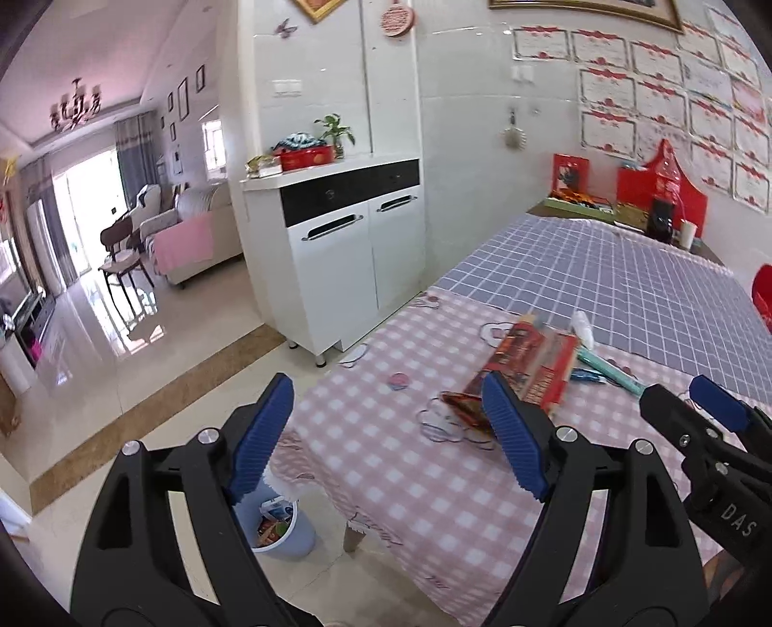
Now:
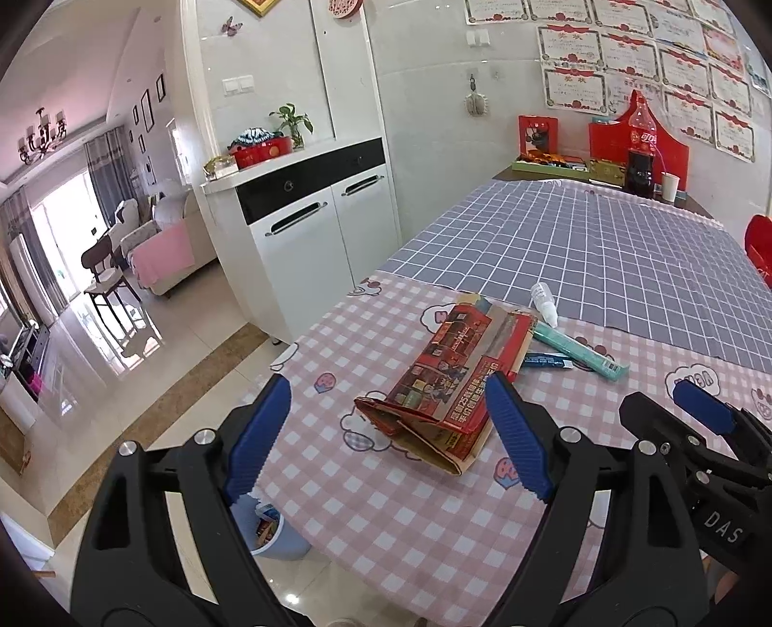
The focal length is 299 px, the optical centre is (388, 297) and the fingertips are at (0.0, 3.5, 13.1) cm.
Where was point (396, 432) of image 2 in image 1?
[478, 424]
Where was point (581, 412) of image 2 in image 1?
[613, 417]
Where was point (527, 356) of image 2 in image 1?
[572, 370]
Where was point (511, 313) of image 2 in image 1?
[560, 334]
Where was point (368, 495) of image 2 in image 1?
[449, 479]
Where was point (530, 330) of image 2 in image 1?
[576, 349]
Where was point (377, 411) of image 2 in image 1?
[461, 405]
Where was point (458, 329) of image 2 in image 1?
[519, 343]
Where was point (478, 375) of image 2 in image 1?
[538, 381]
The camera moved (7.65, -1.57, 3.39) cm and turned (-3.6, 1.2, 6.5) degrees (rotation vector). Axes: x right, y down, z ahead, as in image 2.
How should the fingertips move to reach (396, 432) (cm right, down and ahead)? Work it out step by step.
In image 1: (478, 424)
Lens distortion: too large to triangulate
Estimated depth ≈ 20.3 cm
Right of the camera ≈ 0.6 cm
Down from the camera ≈ 9.9 cm
Offset = (right, down, depth) − fingertips = (0.6, 9.9, 20.3) − (0.0, 3.5, 13.1) = (0.6, 6.4, 7.2) cm
If I closed now, would that point be between the fingertips? no
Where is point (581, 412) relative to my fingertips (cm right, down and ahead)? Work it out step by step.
In image 1: (613, 417)
Lens distortion: too large to triangulate
Estimated depth ≈ 20.6 cm
Right of the camera ≈ 16.8 cm
Down from the camera ≈ 10.0 cm
Offset = (right, down, depth) − fingertips = (16.8, 10.0, 20.6) − (0.0, 3.5, 13.1) = (16.8, 6.5, 7.5) cm
If I closed now, would that point be between the fingertips? no
